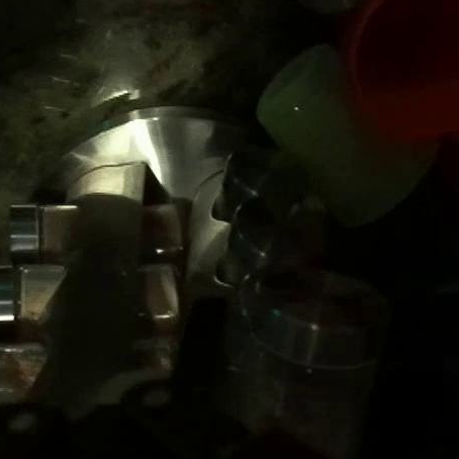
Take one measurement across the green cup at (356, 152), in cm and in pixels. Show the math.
True size: about 9.7 cm
Endpoints: (275, 76), (405, 198)
Apparent size = sqrt((405 - 275)^2 + (198 - 76)^2) = 178 px
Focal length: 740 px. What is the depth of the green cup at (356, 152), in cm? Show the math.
Distance = focal length * true size / apparent size = 740 * 9.7 / 178 = 40.3 cm
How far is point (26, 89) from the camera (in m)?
0.422
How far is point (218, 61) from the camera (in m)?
0.430
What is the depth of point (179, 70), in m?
0.429
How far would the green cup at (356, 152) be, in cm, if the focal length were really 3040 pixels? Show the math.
Distance = focal length * true size / apparent size = 3040 * 9.7 / 178 = 165.7 cm
